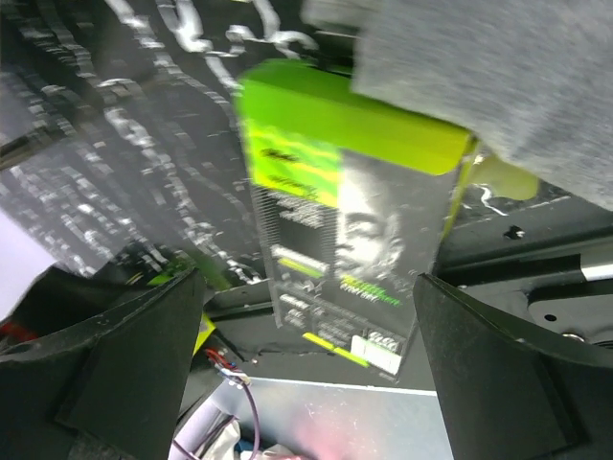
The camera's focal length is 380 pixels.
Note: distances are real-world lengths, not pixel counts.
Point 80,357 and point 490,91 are one hundred thirty-three millimetres apart.
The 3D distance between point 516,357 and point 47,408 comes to eighty-eight millimetres.
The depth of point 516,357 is seventy-six millimetres.
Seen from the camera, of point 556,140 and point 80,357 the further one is point 556,140.
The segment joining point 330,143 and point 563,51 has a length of seventy-nine millimetres.
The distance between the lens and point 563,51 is one hundred twelve millimetres.
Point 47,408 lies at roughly sixty-three millimetres from the camera.
